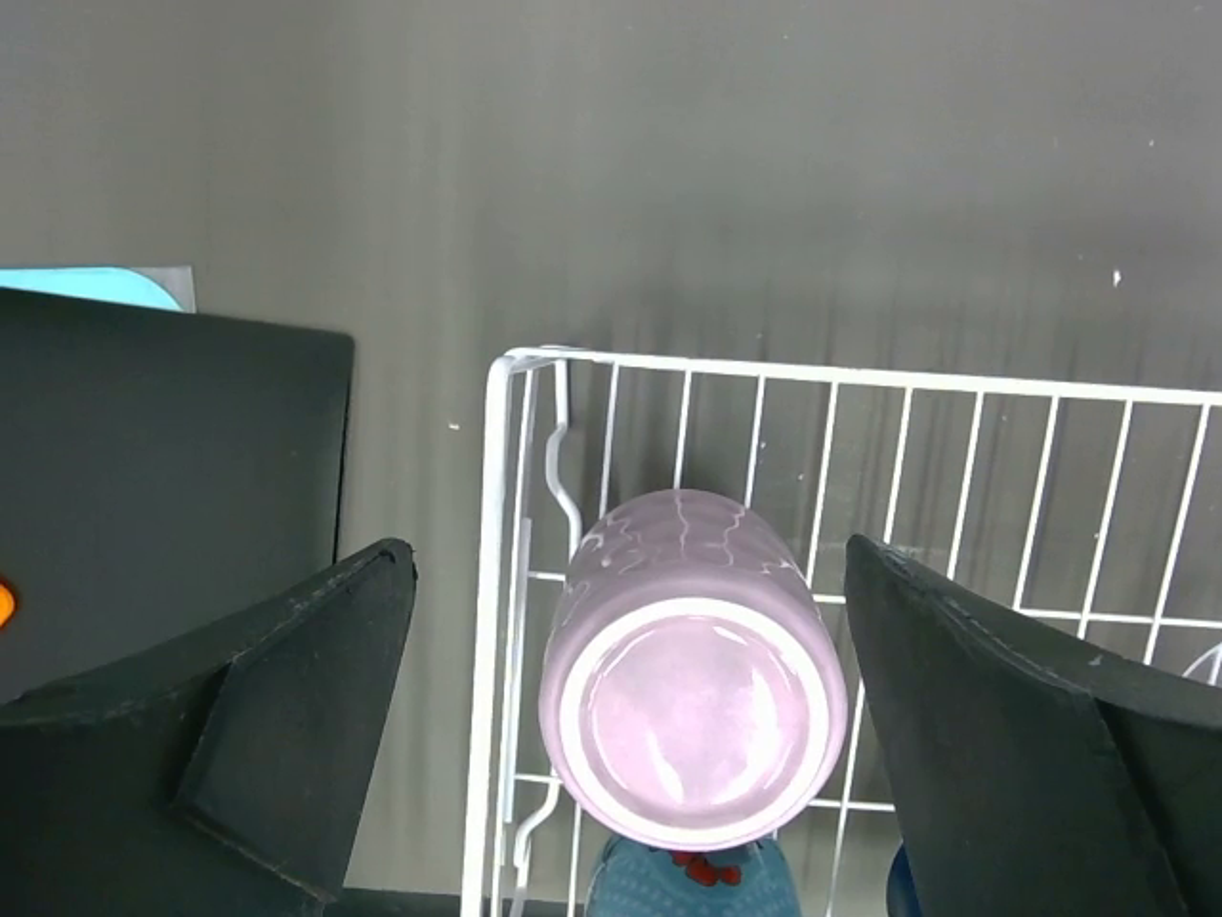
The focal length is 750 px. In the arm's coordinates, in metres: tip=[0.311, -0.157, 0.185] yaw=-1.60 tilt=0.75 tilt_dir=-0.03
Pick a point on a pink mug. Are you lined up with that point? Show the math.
Pink mug: at (694, 711)
Where the gripper would land if it went straight down: (628, 456)
Error right in the image ≈ 0.018 m
Error up in the image ≈ -0.053 m
Image right, in the arm's axes = (cos(yaw), sin(yaw)) = (cos(-1.60), sin(-1.60)) = (-0.029, -1.000)
Image up, in the arm's axes = (-sin(yaw), cos(yaw)) = (1.000, -0.029)
Move = error right × image right + error up × image up = 0.018 × (-0.029, -1.000) + (-0.053) × (1.000, -0.029) = (-0.054, -0.016) m
Goal = tip + move = (0.311, -0.157) + (-0.054, -0.016) = (0.257, -0.173) m
Distance to move = √((-0.054)² + (-0.016)²) = 0.056 m
Lined up (within 0.02 m)? 0.056 ≥ 0.02, so no
